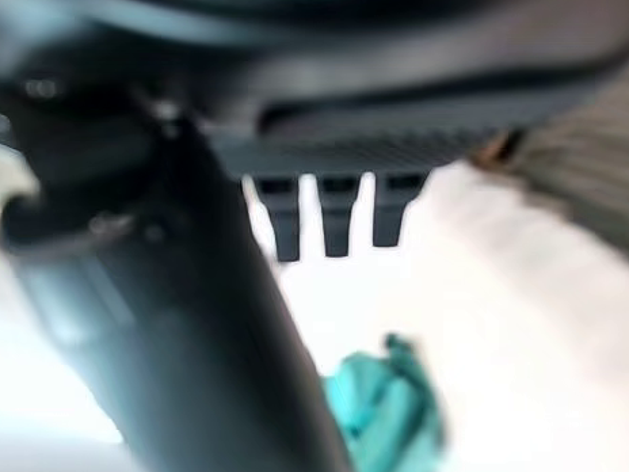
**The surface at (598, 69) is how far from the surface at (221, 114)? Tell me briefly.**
My estimate is 5.3 centimetres.

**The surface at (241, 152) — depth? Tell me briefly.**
Looks like 8.1 centimetres.

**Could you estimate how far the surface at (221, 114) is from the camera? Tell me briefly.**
6.4 centimetres from the camera.

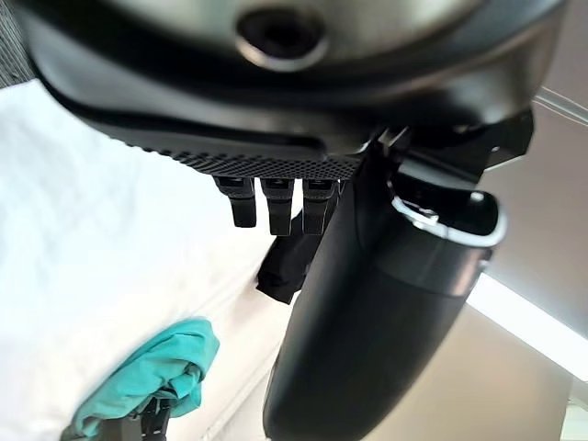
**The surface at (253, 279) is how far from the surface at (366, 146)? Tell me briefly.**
My estimate is 58.7 centimetres.

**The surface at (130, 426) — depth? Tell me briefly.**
Looks like 38.1 centimetres.

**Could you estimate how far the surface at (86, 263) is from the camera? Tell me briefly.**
27.3 centimetres from the camera.

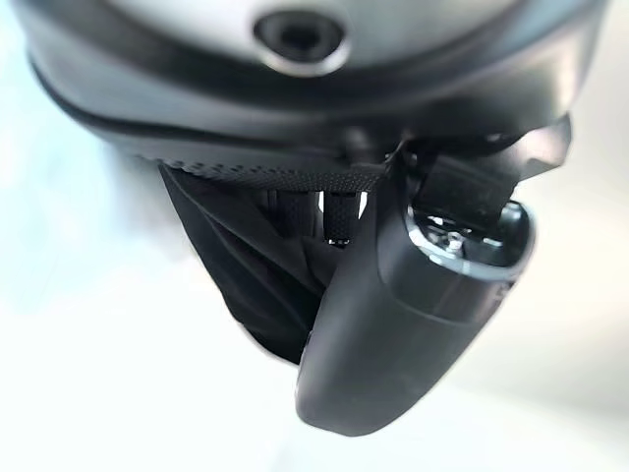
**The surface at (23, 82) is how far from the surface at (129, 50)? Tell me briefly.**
My estimate is 12.1 centimetres.

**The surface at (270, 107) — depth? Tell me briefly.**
Looks like 5.6 centimetres.

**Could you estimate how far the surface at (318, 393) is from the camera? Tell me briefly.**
7.9 centimetres from the camera.

